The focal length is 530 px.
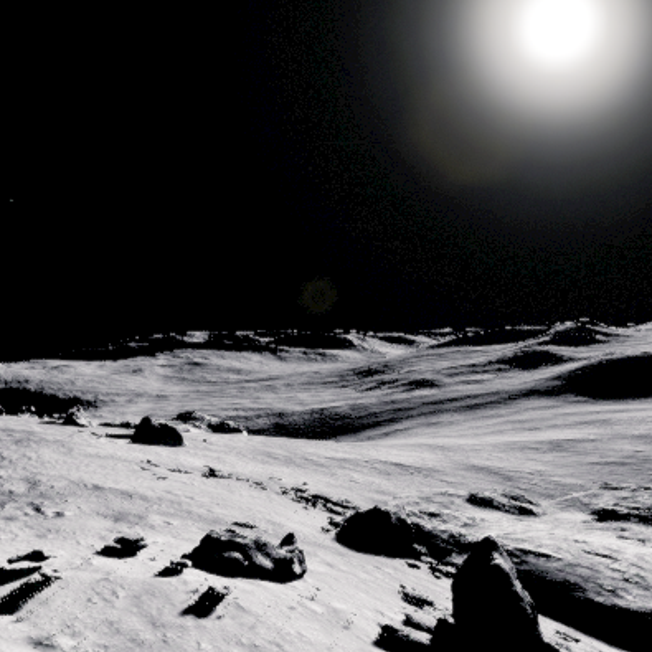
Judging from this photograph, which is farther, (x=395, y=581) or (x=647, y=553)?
(x=647, y=553)

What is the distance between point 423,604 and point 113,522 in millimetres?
11740

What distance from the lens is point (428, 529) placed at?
2747cm

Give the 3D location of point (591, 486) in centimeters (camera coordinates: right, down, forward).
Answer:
(2472, 1567, 5299)

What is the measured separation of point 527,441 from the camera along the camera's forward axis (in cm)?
8194

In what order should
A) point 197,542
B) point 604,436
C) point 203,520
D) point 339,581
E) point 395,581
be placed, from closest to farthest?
point 339,581 → point 197,542 → point 395,581 → point 203,520 → point 604,436

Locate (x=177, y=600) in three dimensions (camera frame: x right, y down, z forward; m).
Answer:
(-3.14, 5.83, 10.35)

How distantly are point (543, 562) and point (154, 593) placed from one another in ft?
62.6

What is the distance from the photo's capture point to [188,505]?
2450 centimetres

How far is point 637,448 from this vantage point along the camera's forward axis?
70.7 m

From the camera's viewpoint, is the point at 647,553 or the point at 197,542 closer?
the point at 197,542

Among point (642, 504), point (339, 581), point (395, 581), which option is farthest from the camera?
point (642, 504)

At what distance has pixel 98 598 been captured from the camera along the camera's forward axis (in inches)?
393

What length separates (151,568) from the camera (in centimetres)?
1236

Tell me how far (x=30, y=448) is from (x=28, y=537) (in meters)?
24.0

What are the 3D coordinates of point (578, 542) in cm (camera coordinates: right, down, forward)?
(1217, 1086, 2710)

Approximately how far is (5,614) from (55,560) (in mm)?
4062

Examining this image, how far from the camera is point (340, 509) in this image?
110ft

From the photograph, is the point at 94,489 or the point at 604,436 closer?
the point at 94,489

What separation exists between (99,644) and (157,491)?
2010cm

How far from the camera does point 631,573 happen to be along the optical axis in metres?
23.3

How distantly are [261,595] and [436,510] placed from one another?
24.5 meters

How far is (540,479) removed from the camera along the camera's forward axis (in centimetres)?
5516
